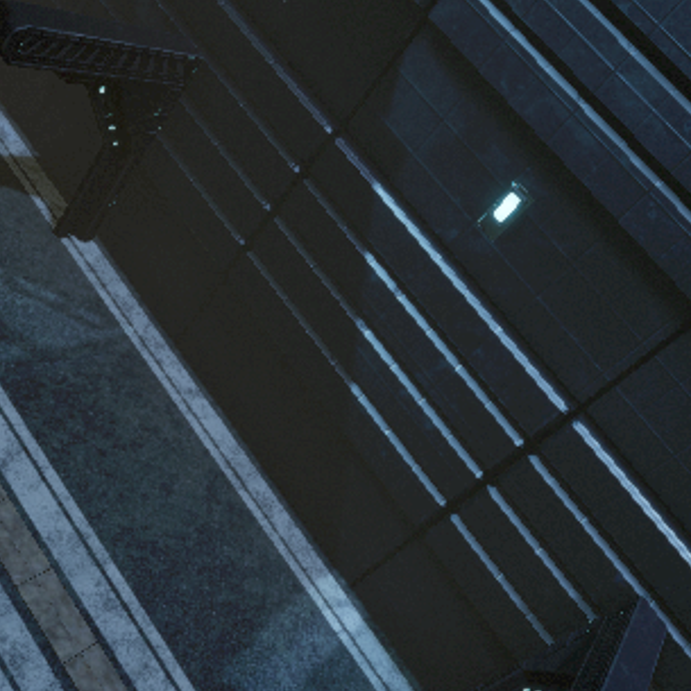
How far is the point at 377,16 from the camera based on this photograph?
11251 mm

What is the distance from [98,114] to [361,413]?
23.1 ft

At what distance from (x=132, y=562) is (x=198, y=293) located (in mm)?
5281

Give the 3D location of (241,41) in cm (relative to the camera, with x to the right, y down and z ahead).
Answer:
(-178, -533, 1257)

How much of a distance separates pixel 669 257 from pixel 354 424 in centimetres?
605

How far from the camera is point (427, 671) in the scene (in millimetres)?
13442

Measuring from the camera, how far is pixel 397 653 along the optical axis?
13803 mm

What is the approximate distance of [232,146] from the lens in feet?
43.2

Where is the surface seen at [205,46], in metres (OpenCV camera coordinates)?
(-2.54, -5.54, 13.30)

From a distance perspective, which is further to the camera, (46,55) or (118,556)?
(118,556)

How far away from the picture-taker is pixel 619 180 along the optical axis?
951cm

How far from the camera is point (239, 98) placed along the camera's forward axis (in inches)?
508

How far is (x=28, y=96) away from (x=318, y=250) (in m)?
8.48

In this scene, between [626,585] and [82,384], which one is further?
[82,384]

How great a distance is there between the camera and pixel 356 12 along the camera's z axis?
1143 centimetres

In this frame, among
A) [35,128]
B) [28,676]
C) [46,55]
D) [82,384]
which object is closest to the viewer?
[28,676]

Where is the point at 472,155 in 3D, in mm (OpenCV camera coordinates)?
(1973, -2943, 10848)

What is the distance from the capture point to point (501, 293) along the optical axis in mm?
11055

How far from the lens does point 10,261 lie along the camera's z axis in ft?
46.6

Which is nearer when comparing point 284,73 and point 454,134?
point 454,134

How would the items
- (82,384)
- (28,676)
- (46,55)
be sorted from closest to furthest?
(28,676) < (46,55) < (82,384)

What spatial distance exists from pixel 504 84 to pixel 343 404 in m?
6.03

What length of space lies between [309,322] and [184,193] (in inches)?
142
